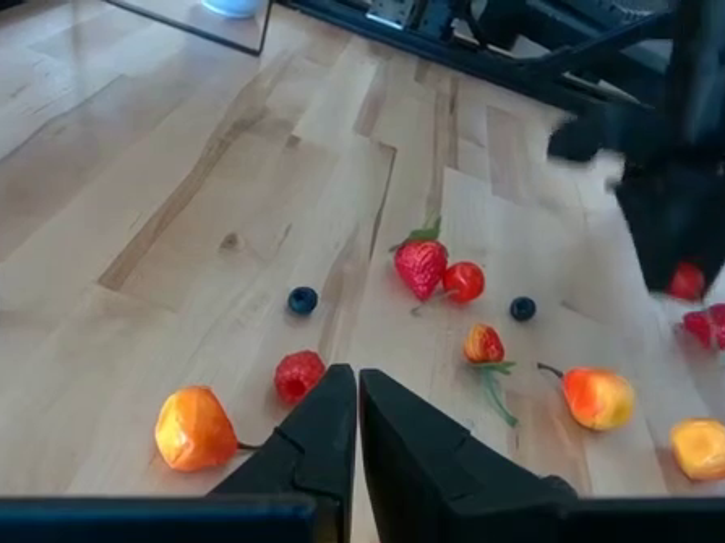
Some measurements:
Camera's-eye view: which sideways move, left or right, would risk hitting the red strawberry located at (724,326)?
right

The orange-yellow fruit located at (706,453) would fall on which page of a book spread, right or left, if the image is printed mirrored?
left

